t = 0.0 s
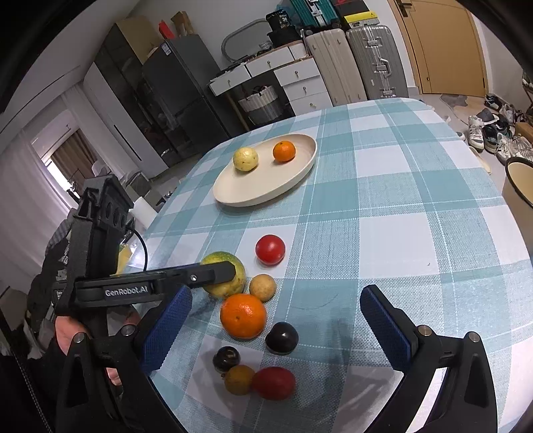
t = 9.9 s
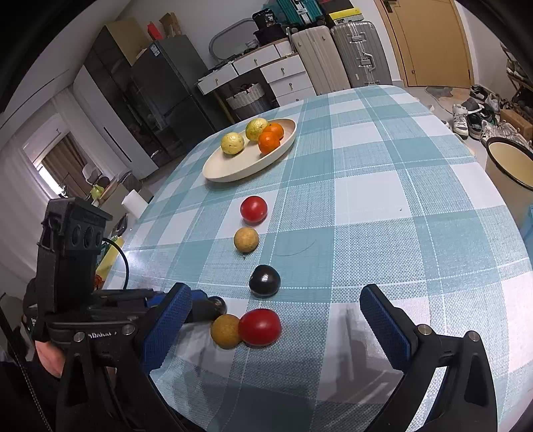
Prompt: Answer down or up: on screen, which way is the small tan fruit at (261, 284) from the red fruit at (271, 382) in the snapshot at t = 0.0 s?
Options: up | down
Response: up

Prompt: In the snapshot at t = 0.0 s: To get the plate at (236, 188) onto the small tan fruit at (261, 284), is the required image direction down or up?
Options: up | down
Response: down

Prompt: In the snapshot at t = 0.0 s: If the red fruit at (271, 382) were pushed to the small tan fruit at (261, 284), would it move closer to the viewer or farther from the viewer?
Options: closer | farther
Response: farther

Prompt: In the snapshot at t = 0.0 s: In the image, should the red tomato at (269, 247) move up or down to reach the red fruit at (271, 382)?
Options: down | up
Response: down

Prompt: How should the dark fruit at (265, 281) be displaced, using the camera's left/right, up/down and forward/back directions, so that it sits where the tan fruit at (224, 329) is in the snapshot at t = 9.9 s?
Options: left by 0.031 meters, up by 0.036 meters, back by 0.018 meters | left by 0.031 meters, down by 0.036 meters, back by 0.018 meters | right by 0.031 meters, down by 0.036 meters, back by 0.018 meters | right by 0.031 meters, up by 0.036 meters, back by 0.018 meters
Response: left by 0.031 meters, down by 0.036 meters, back by 0.018 meters

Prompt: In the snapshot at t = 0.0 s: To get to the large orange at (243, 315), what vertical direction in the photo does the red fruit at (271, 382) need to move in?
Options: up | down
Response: up

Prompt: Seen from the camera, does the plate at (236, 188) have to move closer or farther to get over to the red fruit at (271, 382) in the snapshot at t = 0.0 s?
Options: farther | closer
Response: closer

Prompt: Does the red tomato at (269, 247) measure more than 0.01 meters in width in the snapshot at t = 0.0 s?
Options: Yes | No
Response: Yes

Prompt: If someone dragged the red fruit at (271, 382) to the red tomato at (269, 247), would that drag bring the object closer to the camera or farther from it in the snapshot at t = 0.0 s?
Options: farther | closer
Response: farther

